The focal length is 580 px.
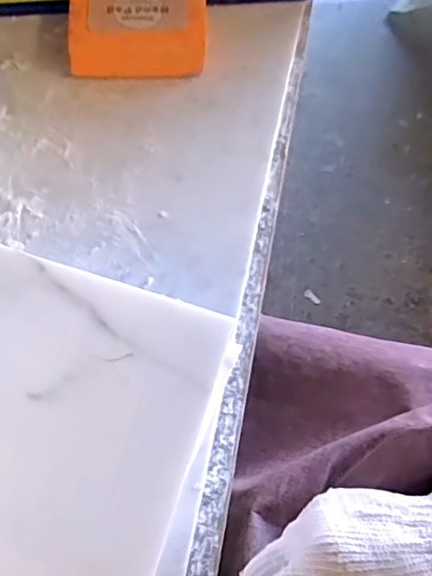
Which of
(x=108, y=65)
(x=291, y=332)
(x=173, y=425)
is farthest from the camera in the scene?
(x=291, y=332)

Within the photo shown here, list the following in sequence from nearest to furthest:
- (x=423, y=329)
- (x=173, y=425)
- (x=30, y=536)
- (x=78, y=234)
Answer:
1. (x=30, y=536)
2. (x=173, y=425)
3. (x=78, y=234)
4. (x=423, y=329)

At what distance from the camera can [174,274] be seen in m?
0.37

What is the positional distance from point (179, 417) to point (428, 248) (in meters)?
1.15

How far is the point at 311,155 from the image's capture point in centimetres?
137.7

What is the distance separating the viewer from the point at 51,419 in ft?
0.87

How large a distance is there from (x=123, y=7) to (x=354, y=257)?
0.95 m

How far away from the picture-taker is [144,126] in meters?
0.42

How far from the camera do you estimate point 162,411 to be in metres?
0.28

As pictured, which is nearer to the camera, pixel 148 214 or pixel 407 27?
pixel 148 214

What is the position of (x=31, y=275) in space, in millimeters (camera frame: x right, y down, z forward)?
(-96, -6, 297)

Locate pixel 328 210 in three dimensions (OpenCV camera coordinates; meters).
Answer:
(0.235, -0.156, 1.338)

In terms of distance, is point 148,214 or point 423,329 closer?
point 148,214

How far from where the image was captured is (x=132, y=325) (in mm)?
291

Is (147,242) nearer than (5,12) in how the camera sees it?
Yes

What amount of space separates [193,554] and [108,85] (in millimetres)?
321

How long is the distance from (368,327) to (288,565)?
1.02 metres

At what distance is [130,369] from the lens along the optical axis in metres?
0.28

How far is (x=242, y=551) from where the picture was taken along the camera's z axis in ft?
1.16

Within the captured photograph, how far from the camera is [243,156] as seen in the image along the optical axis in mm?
423

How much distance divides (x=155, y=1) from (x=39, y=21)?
9.1 centimetres

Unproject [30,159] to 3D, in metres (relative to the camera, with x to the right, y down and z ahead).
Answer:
(-0.126, -0.085, 0.399)

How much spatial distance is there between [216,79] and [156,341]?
0.733 feet
